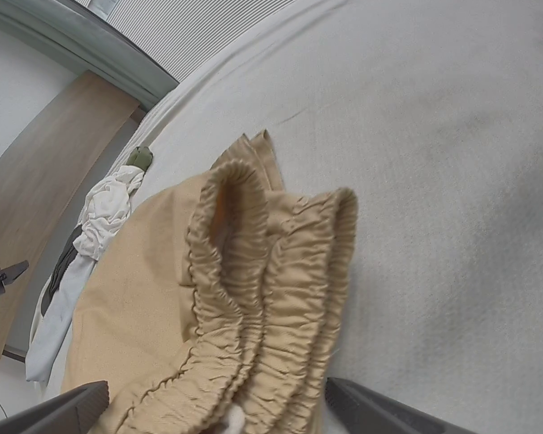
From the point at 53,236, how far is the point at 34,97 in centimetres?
79.5

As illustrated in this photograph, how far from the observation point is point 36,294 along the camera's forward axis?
0.58 m

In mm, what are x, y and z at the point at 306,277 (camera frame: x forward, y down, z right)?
(85, 22, 13)

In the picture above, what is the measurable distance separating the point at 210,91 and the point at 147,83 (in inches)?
38.81

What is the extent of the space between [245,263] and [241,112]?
0.805 ft

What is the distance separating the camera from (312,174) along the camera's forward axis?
0.490 feet

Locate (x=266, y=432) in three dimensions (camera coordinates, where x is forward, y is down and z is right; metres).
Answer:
(0.058, 0.071, 0.002)

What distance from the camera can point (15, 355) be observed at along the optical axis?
0.43 meters

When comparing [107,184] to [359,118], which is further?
[107,184]

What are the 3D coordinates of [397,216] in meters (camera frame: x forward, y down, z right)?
(0.102, -0.002, 0.056)

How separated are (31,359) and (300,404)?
1.834ft

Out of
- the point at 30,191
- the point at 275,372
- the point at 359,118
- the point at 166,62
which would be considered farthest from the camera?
the point at 166,62

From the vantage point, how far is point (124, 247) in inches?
7.51

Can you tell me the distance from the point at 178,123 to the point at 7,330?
963 millimetres

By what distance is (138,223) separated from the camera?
20.2 cm

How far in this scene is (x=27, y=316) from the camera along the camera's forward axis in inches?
20.60

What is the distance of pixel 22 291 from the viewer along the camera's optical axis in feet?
1.73

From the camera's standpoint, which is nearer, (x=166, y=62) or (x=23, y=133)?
(x=23, y=133)

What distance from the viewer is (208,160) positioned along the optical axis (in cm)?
26.3

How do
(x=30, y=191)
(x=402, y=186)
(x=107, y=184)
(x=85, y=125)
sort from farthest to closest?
(x=85, y=125)
(x=30, y=191)
(x=107, y=184)
(x=402, y=186)

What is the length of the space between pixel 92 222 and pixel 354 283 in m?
0.44

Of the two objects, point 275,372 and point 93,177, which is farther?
point 93,177

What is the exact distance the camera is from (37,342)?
0.930 ft
